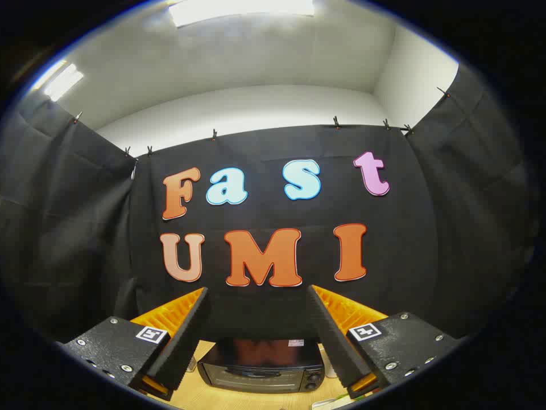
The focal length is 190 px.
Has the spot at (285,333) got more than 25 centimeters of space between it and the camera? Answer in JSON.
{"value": true}
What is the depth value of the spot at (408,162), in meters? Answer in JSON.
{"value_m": 0.845}
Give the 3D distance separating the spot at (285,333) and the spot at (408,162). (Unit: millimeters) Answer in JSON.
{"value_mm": 1193}
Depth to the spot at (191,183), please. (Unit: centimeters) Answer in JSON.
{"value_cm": 92.1}
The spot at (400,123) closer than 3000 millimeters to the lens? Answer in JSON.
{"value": true}
